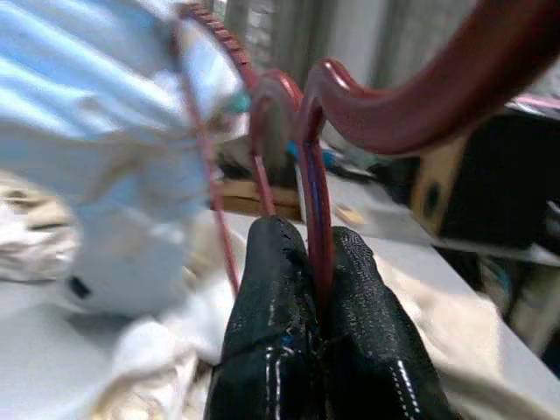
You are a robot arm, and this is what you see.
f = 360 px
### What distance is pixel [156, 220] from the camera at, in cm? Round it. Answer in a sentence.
Measured from the camera, pixel [156, 220] is 32 centimeters away.

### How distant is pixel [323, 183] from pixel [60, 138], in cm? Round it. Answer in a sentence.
Taking depth into account, pixel [60, 138] and pixel [323, 183] are 22 centimeters apart.

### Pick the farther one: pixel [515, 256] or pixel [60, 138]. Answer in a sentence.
Of pixel [515, 256] and pixel [60, 138], the one with the larger depth is pixel [515, 256].

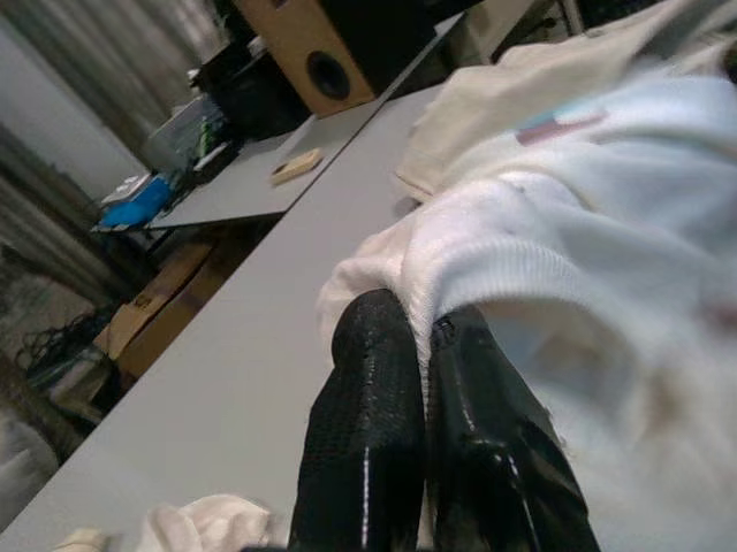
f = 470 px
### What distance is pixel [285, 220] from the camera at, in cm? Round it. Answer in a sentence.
Measured from the camera, pixel [285, 220] is 75 centimeters away.

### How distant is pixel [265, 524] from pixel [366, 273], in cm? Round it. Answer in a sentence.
Taking depth into account, pixel [366, 273] and pixel [265, 524] are 30 centimeters apart.

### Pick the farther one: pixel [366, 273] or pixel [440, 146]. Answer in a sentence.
Of pixel [366, 273] and pixel [440, 146], the one with the larger depth is pixel [440, 146].

